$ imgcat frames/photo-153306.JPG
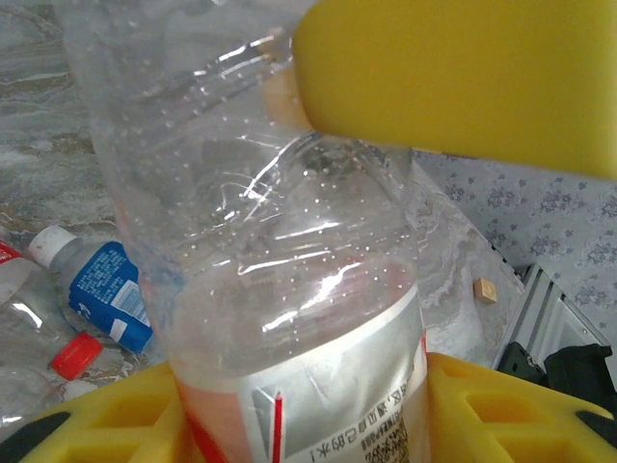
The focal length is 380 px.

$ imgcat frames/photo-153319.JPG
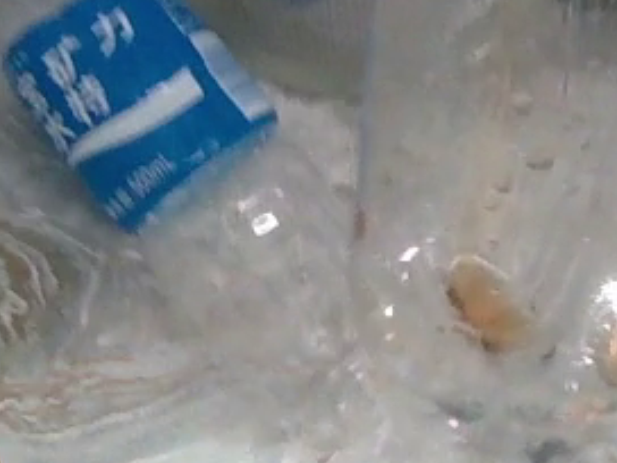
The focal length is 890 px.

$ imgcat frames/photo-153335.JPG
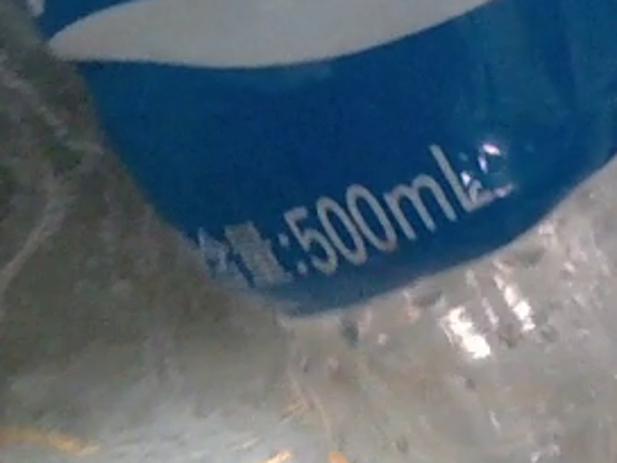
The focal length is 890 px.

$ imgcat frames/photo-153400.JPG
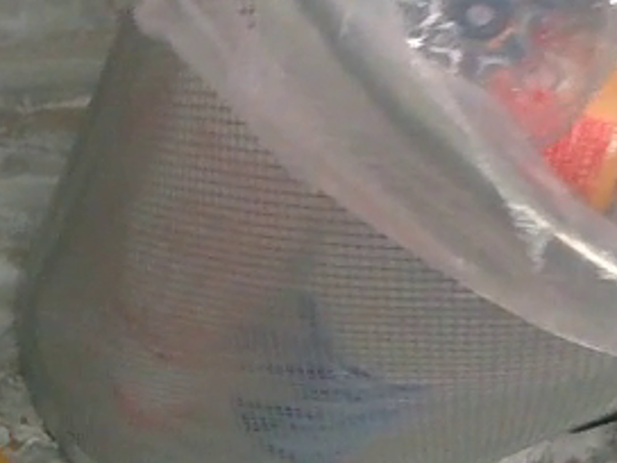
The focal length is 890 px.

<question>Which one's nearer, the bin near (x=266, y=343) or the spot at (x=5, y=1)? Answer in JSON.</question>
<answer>{"estimate": "bin near (x=266, y=343)"}</answer>
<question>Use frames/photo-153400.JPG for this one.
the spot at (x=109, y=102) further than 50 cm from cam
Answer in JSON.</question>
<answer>{"estimate": false}</answer>
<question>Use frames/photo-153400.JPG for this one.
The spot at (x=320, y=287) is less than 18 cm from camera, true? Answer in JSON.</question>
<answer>{"estimate": false}</answer>
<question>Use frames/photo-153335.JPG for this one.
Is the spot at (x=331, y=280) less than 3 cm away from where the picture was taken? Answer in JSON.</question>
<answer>{"estimate": false}</answer>
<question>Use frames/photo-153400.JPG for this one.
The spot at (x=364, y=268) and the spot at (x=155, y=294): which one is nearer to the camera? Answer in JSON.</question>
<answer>{"estimate": "spot at (x=364, y=268)"}</answer>
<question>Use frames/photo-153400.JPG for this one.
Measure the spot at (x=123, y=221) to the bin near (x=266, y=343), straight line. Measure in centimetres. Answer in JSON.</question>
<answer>{"estimate_cm": 5.9}</answer>
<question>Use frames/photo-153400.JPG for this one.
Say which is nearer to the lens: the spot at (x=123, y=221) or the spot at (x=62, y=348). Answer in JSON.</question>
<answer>{"estimate": "spot at (x=123, y=221)"}</answer>
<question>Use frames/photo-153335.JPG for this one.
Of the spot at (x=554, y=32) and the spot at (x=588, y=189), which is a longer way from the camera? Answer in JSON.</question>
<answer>{"estimate": "spot at (x=588, y=189)"}</answer>
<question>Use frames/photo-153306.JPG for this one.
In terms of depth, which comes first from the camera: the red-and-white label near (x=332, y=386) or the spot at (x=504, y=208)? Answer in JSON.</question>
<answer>{"estimate": "red-and-white label near (x=332, y=386)"}</answer>
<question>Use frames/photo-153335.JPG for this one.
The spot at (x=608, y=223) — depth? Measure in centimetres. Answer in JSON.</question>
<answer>{"estimate_cm": 14.4}</answer>
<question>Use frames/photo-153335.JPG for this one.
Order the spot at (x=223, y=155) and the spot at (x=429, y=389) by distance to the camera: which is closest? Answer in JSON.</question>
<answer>{"estimate": "spot at (x=223, y=155)"}</answer>
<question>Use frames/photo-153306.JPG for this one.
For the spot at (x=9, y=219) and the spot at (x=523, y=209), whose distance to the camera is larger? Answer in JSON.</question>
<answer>{"estimate": "spot at (x=523, y=209)"}</answer>
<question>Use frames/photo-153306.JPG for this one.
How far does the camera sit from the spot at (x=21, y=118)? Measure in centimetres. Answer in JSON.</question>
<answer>{"estimate_cm": 36.5}</answer>
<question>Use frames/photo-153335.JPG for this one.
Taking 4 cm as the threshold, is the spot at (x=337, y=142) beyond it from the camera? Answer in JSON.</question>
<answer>{"estimate": true}</answer>
